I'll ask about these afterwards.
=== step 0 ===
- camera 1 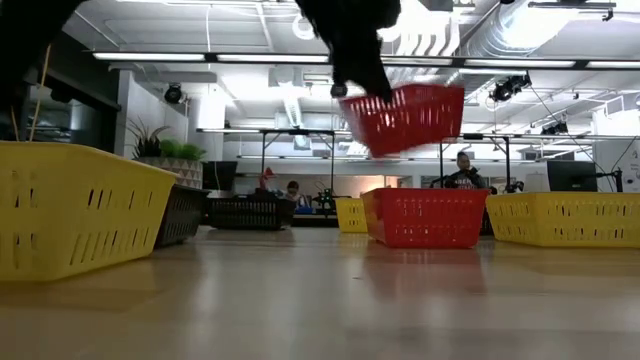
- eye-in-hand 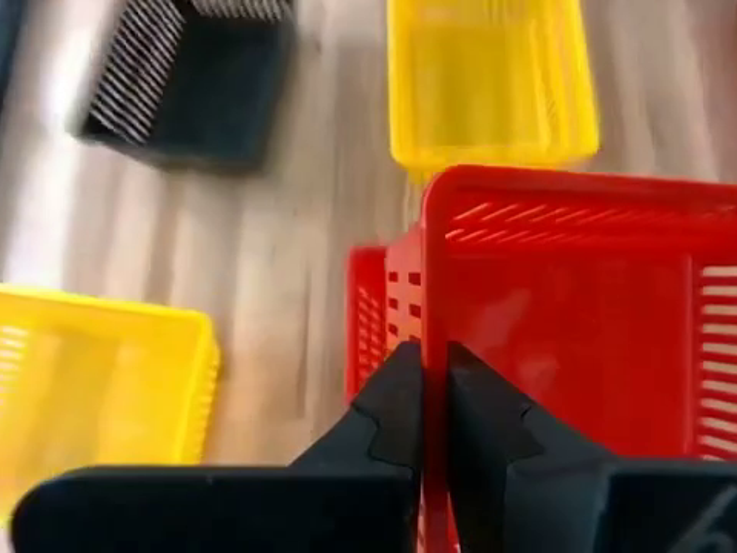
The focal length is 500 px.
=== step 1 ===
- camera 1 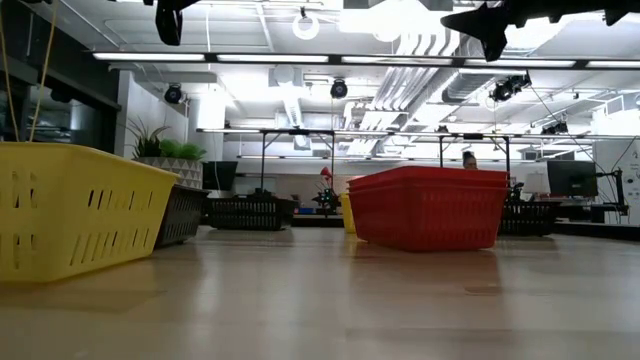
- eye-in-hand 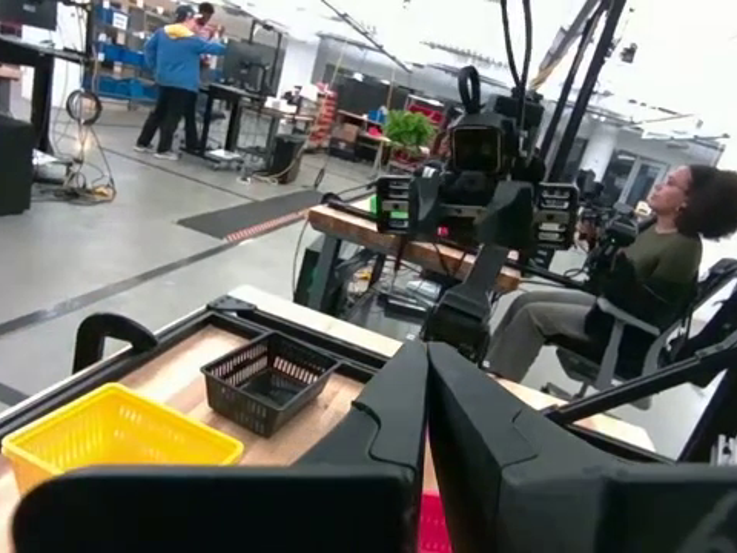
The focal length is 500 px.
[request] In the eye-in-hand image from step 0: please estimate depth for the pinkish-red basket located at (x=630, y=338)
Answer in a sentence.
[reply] Along the camera's viewing axis, the pinkish-red basket located at (x=630, y=338) is 0.176 meters out.
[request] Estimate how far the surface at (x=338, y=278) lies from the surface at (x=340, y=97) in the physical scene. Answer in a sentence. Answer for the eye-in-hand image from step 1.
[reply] The segment joining the surface at (x=340, y=97) and the surface at (x=338, y=278) has a length of 3.474 meters.
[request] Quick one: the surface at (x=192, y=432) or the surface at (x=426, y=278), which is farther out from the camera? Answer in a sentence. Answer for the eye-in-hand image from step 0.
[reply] Of the surface at (x=426, y=278) and the surface at (x=192, y=432), the more distant from the viewpoint is the surface at (x=192, y=432).
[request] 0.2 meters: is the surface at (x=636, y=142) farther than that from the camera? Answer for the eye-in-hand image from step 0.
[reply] Yes.
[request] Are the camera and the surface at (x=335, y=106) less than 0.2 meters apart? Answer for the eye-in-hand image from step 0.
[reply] No.
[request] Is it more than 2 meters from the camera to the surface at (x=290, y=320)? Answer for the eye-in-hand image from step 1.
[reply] No.
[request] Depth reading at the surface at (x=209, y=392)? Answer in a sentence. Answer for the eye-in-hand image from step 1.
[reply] The estimated depth of the surface at (x=209, y=392) from the camera is 0.584 meters.
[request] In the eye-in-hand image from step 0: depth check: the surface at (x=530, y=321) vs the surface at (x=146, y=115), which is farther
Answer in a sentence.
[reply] Seen from the camera, of the surface at (x=530, y=321) and the surface at (x=146, y=115) the further one is the surface at (x=146, y=115).
